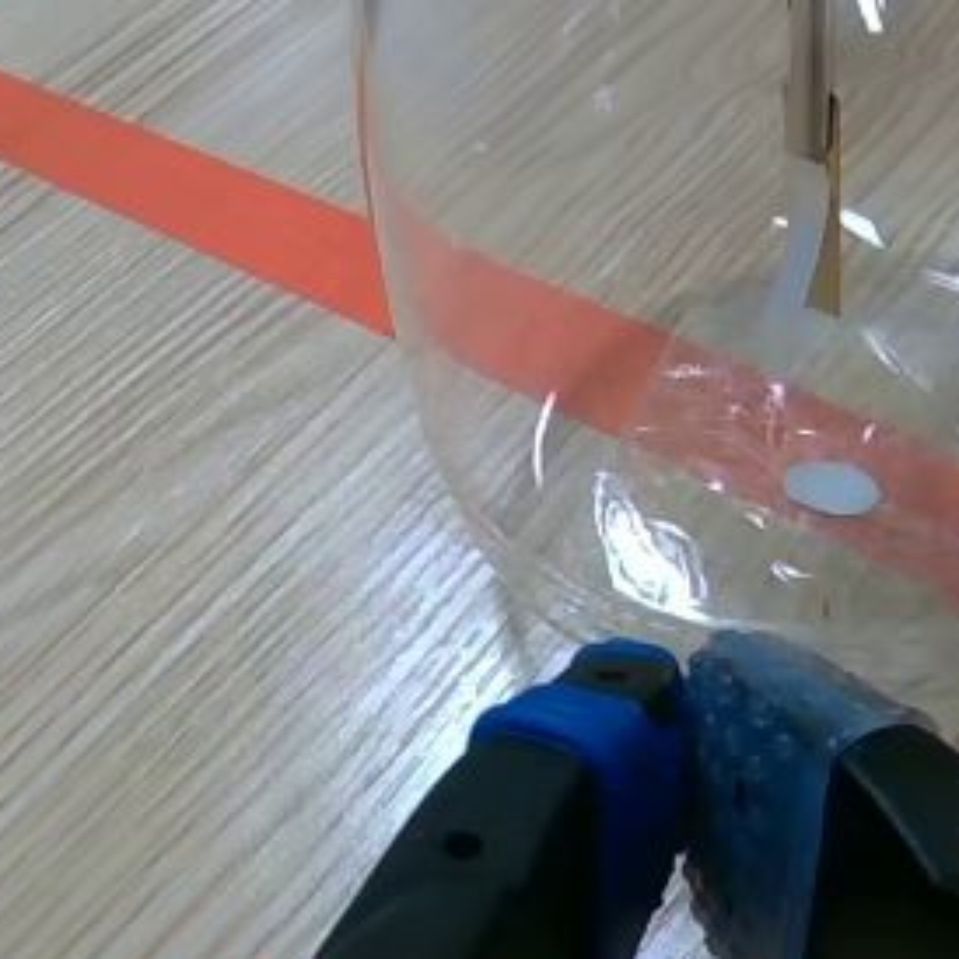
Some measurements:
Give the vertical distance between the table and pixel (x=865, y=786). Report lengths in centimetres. 4.9
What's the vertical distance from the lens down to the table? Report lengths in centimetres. 13.5
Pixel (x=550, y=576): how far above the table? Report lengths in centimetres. 0.0
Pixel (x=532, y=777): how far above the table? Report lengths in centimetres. 5.1
